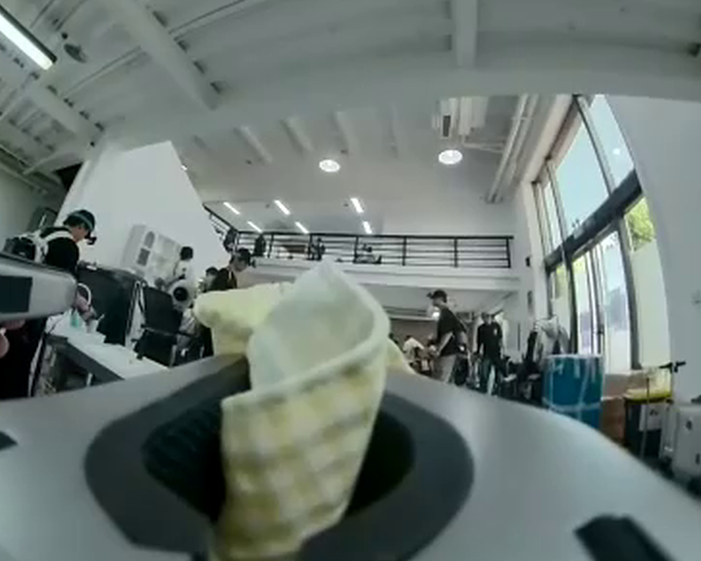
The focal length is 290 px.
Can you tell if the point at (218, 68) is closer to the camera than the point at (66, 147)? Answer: Yes
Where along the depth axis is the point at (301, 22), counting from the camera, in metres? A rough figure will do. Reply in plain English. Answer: In camera coordinates, the point at (301, 22) has a depth of 1.4m.
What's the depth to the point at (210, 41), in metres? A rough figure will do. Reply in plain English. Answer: The scene depth at the point at (210, 41) is 1.4m.
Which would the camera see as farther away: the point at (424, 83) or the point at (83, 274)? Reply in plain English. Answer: Measured from the camera, the farther of the point at (424, 83) and the point at (83, 274) is the point at (83, 274).
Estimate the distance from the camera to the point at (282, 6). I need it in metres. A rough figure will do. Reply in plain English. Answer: The distance from the camera to the point at (282, 6) comes out to 1.2m.
